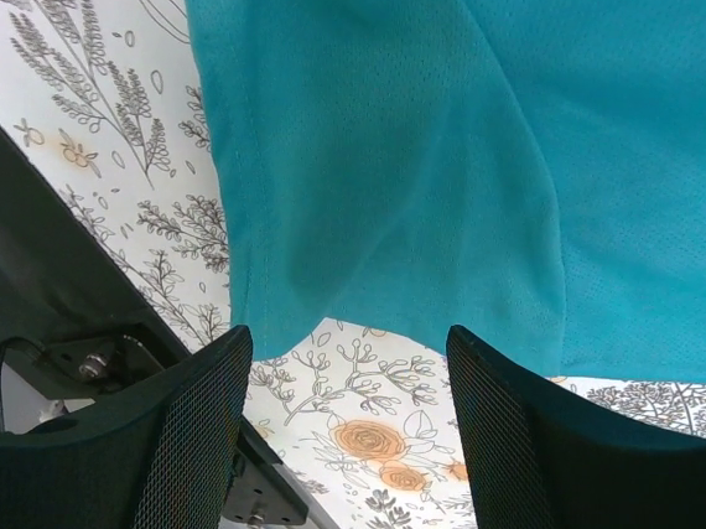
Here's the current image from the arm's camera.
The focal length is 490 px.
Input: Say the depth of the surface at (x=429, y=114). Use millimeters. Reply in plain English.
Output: The surface at (x=429, y=114) lies at roughly 133mm from the camera.
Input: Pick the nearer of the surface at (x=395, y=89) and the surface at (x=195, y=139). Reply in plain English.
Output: When the surface at (x=395, y=89) and the surface at (x=195, y=139) are compared by distance to the camera, the closer is the surface at (x=395, y=89).
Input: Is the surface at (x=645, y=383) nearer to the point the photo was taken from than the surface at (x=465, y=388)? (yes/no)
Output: No.
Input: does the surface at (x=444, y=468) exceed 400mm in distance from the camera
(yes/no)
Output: No.
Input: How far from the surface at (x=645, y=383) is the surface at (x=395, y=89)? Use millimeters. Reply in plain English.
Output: Going straight from the surface at (x=395, y=89) to the surface at (x=645, y=383) covers 153mm.
